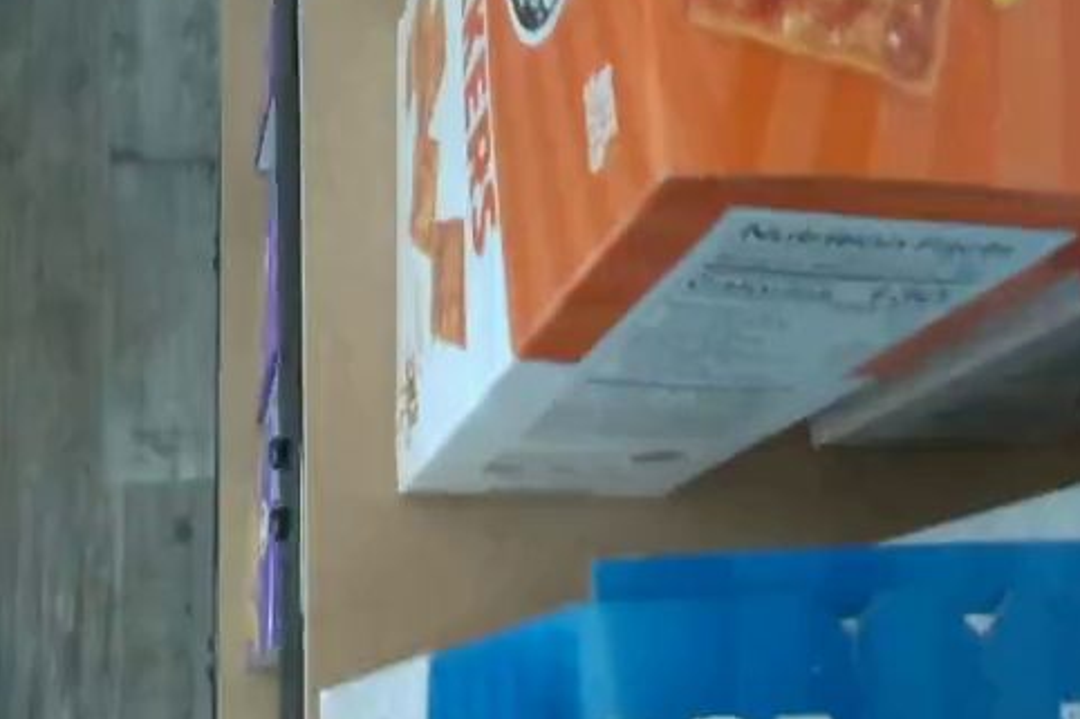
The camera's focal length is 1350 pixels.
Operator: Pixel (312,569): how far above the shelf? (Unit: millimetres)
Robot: 0
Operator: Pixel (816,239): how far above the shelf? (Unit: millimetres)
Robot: 196
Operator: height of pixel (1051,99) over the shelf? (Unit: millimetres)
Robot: 213
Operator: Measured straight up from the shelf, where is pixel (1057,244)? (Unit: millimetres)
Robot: 199
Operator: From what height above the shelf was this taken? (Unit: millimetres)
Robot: 348
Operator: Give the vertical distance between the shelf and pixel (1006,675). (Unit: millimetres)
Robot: 221
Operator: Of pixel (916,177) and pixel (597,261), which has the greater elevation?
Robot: pixel (916,177)
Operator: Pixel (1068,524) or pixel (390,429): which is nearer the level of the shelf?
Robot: pixel (390,429)
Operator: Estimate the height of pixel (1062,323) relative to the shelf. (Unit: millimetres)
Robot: 118
